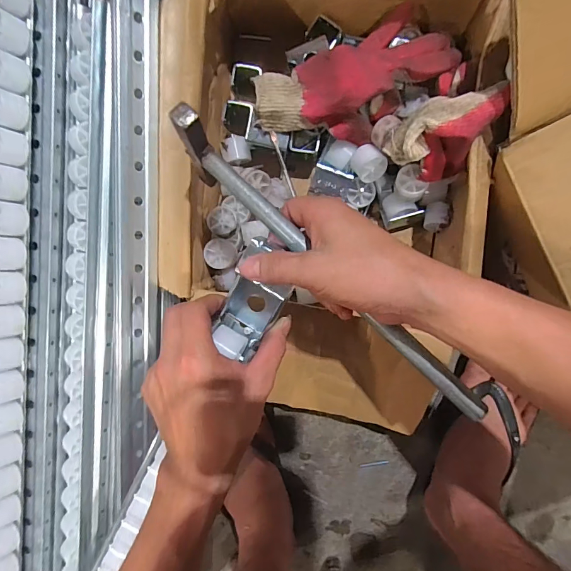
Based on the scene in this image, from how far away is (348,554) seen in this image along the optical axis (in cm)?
51.0

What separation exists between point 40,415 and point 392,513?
1.506 ft

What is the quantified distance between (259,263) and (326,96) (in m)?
0.222

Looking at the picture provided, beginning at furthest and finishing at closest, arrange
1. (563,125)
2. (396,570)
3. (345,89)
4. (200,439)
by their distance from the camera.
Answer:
1. (396,570)
2. (345,89)
3. (563,125)
4. (200,439)

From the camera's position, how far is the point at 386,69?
37.1cm

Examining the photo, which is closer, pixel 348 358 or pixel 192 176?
pixel 192 176

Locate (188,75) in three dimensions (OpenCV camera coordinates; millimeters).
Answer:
(-89, -192, 343)

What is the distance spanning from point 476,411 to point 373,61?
1.100 feet

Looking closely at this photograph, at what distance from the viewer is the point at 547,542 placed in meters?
0.484

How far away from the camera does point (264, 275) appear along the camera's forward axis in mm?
266

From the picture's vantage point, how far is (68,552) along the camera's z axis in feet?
1.539

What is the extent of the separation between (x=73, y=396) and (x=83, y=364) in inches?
1.58

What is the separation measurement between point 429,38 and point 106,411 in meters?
0.559

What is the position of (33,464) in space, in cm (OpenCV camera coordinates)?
(-29.3, 20.7, 43.6)

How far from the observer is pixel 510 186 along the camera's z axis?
0.335 metres

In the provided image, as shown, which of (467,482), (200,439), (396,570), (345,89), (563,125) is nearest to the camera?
(200,439)

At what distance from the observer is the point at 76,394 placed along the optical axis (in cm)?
43.8

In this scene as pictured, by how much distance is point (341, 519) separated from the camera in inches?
19.94

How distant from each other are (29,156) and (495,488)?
2.028ft

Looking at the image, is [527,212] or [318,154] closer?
[527,212]

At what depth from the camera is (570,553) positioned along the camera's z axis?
1.595 ft

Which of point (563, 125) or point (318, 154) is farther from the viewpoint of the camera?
point (318, 154)

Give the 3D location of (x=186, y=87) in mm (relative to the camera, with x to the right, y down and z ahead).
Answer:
(-91, -181, 344)
